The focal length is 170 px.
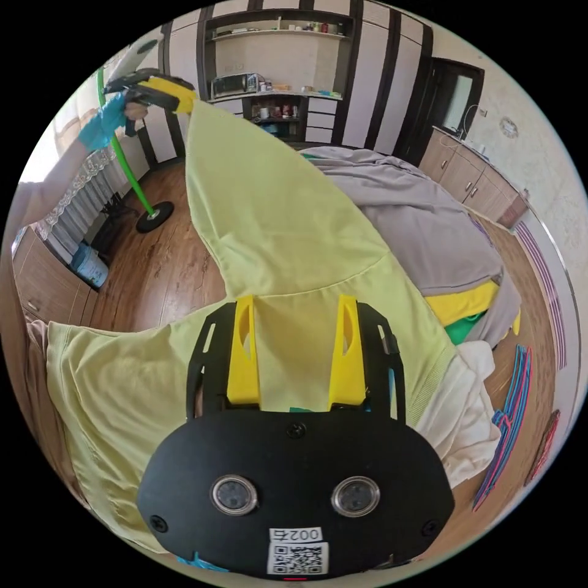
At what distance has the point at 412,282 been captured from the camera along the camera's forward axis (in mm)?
255

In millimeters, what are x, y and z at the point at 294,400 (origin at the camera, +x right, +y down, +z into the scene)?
(-1, 120, 178)

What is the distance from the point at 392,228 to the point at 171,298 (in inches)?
51.06

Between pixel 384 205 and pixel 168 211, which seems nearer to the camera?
pixel 384 205

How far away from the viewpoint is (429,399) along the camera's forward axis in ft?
0.60

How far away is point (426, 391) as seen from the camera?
188 mm

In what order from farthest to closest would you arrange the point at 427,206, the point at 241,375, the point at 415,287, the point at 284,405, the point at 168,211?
the point at 168,211 > the point at 427,206 > the point at 415,287 > the point at 284,405 > the point at 241,375

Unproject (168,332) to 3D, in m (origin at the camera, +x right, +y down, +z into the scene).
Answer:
(-0.201, 0.056, 0.221)

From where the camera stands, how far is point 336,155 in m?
0.45

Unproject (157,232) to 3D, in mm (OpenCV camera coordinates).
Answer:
(-1338, -621, 1268)

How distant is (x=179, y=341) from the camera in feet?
0.72

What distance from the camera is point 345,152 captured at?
1.499 ft

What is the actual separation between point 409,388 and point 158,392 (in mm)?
365

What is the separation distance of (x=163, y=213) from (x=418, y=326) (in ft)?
6.97

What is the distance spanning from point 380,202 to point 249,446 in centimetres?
44.9

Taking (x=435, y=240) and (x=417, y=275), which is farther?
(x=435, y=240)

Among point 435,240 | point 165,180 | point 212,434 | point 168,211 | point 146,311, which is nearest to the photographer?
point 212,434

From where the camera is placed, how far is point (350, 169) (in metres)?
0.42

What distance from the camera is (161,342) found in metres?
0.21

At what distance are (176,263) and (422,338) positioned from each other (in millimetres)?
1489

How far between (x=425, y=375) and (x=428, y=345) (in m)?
0.05

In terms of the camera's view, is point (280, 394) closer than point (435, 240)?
Yes

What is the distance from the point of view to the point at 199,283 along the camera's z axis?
1074 millimetres
